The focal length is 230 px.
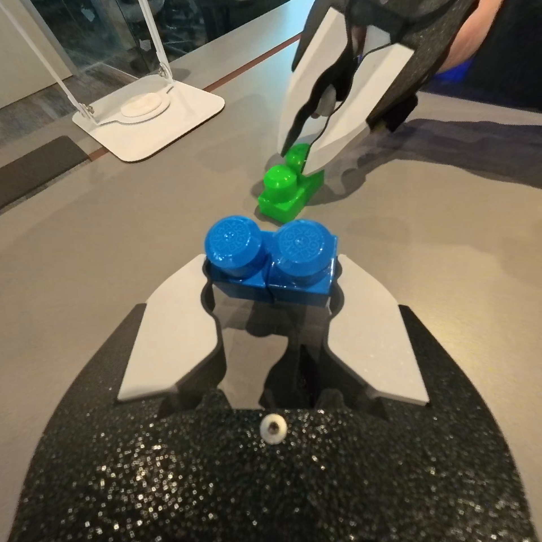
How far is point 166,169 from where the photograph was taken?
0.269 m

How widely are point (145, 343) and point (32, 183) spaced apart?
1.202 feet

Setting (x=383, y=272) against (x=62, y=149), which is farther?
(x=62, y=149)

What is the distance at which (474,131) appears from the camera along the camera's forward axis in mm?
231

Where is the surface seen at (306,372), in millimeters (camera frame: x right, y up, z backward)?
(22, -64, -144)

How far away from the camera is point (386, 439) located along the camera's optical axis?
0.048m

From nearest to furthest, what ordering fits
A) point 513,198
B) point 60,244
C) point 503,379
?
point 503,379, point 513,198, point 60,244

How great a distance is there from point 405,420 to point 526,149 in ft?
0.973

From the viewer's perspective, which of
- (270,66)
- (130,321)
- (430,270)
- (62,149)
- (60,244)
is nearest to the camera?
(130,321)

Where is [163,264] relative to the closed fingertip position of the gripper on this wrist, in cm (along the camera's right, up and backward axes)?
(-9.6, -0.4, -5.7)

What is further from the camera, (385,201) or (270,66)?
(270,66)

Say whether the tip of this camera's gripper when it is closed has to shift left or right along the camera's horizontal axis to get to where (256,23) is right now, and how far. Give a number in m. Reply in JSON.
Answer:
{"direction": "left", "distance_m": 0.033}

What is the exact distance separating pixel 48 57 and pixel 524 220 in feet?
13.180

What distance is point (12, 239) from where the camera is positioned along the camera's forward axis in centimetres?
24.3

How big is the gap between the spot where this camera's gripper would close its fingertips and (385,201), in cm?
12.8

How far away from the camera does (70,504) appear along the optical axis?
0.138 ft

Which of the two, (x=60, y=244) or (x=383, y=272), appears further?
(x=60, y=244)

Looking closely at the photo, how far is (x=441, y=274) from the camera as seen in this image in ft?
0.536

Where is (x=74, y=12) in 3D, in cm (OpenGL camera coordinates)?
(-216.7, 285.6, -251.3)

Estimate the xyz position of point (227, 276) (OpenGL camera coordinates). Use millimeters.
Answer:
(-22, -3, -113)

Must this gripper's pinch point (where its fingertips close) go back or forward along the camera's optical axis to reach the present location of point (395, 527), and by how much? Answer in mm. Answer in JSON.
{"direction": "back", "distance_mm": 106}

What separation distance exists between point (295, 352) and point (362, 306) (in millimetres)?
76

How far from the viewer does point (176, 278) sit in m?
0.103

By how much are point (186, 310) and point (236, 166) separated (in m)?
0.215

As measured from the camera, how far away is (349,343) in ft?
0.243

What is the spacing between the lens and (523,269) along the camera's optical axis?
15.7 cm

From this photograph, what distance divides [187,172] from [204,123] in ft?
0.326
